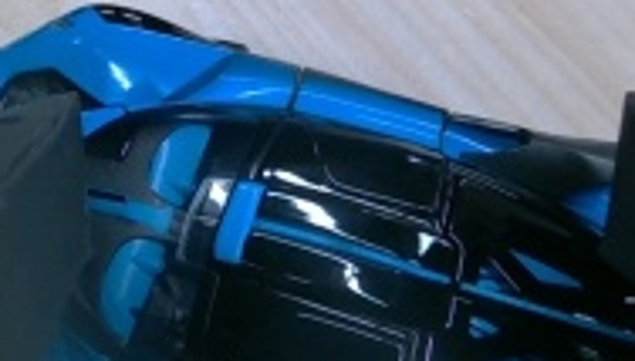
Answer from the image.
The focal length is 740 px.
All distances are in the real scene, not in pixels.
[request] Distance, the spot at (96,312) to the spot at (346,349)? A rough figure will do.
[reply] 0.03 meters
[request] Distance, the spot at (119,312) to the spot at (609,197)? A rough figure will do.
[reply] 0.07 meters
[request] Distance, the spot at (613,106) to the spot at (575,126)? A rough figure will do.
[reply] 0.01 meters
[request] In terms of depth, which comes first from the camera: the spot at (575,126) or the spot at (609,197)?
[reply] the spot at (609,197)
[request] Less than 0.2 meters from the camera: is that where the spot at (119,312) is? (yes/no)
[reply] yes
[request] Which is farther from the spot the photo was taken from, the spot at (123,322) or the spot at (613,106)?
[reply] the spot at (613,106)
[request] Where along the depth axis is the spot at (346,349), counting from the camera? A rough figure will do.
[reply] 0.10 meters
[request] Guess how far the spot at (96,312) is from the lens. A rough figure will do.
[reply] 0.10 meters
